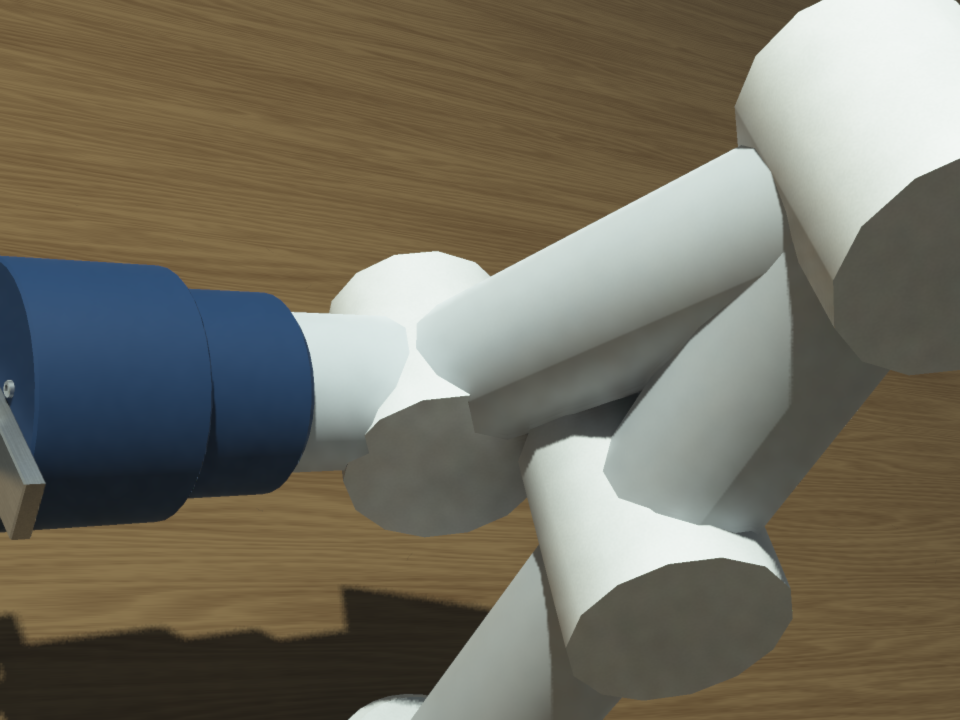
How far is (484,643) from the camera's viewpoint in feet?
1.54

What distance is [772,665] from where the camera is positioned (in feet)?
2.42

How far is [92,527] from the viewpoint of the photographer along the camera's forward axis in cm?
59.6

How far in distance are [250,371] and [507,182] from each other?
620mm

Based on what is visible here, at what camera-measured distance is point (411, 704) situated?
1.832ft

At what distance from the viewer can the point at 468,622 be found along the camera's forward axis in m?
0.66

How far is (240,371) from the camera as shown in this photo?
0.41 m

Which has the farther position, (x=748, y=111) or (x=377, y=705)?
(x=377, y=705)

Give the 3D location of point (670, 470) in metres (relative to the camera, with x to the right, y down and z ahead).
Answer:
(0.057, 0.033, 0.397)

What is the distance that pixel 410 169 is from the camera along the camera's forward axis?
3.151 ft

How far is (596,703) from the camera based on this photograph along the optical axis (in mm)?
457

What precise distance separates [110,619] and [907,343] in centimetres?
36.5

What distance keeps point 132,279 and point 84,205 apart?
383 millimetres

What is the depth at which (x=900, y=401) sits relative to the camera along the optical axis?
1041 millimetres

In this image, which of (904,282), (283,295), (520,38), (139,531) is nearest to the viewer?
(904,282)

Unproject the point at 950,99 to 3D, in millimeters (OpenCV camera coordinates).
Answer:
(112, -62, 318)

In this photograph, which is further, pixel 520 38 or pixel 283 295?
pixel 520 38

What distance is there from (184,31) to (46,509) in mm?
645

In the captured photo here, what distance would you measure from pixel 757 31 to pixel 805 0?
23.5 cm

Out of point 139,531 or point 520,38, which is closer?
point 139,531

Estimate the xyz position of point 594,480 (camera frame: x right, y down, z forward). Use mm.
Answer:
(36, 38, 422)

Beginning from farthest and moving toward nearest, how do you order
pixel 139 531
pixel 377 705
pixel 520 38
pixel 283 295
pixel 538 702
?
pixel 520 38 → pixel 283 295 → pixel 139 531 → pixel 377 705 → pixel 538 702

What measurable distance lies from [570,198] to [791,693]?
1.474 feet
